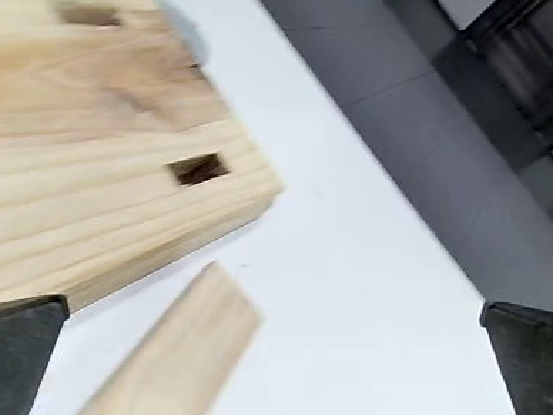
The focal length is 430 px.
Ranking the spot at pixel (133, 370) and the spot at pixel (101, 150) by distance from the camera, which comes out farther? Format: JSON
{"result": "spot at pixel (101, 150)"}
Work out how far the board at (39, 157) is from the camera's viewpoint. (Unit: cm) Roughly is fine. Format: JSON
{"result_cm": 16}
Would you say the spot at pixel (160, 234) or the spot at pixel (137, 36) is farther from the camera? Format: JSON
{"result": "spot at pixel (137, 36)"}
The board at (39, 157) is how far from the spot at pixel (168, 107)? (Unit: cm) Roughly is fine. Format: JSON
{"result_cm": 7}
